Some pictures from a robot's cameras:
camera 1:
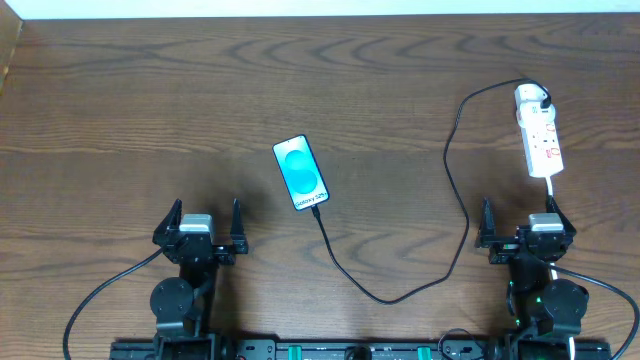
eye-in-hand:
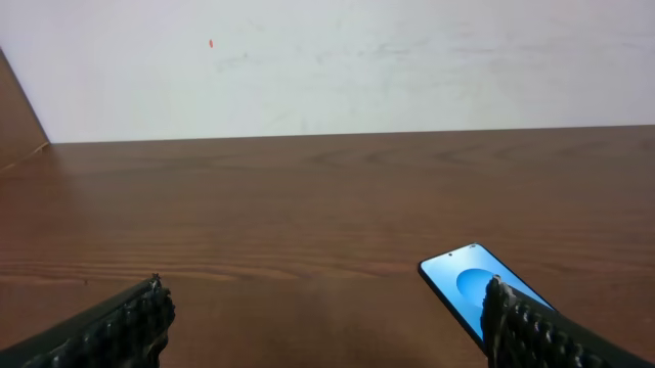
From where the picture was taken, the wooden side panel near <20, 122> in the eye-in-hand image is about 0.591 m away.
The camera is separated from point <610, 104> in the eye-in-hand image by 0.588 m.
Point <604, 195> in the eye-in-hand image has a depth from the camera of 0.419 m.
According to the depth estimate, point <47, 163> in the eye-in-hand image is 0.572 m from the camera.
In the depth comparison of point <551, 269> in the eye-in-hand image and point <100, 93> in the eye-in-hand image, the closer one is point <551, 269> in the eye-in-hand image.
